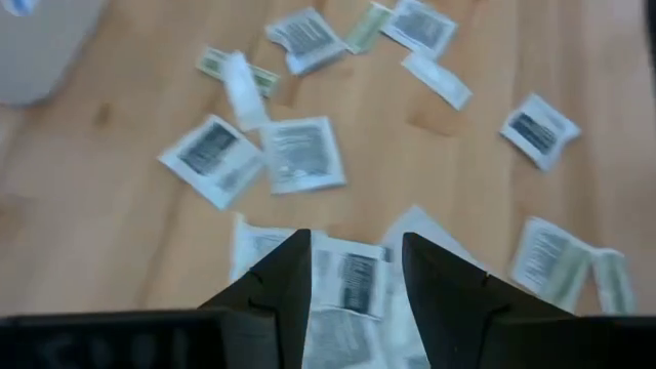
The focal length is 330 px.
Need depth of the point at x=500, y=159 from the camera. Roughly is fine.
26 cm
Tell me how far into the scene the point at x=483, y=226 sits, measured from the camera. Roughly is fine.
24 cm
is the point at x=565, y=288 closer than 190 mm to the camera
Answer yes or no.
no
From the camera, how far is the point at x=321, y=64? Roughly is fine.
27 cm
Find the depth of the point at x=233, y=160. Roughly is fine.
23 cm
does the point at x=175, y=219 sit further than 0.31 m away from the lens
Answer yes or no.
no
